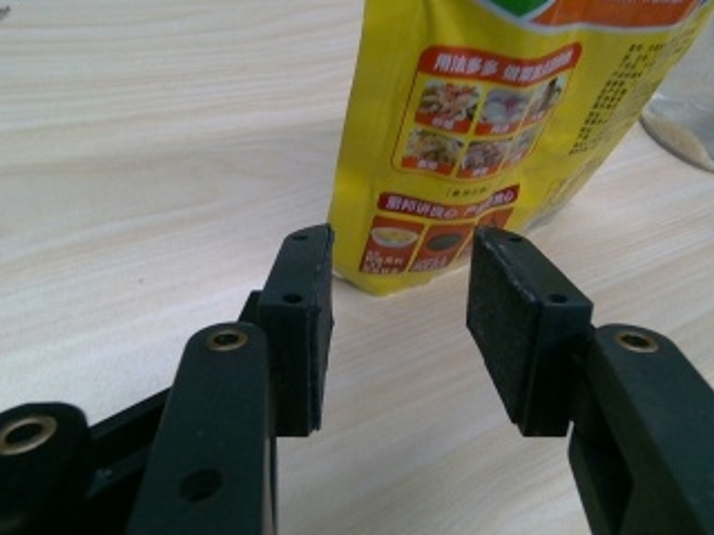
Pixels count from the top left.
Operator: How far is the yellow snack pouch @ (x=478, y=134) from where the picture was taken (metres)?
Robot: 0.126 metres
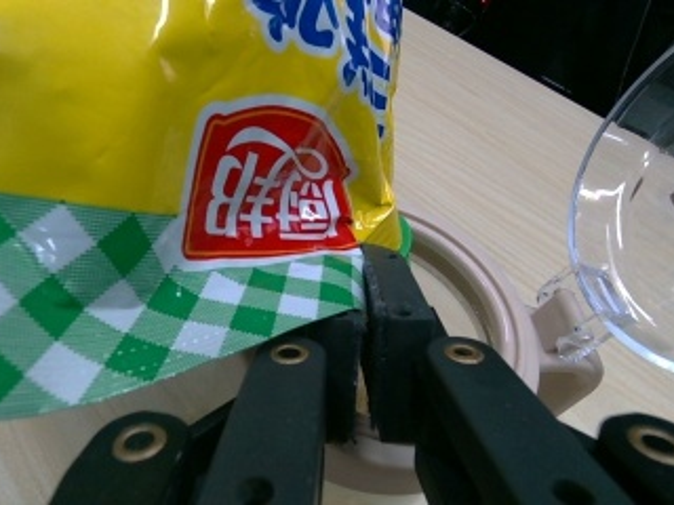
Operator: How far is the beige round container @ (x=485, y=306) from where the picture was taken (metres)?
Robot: 0.125 metres
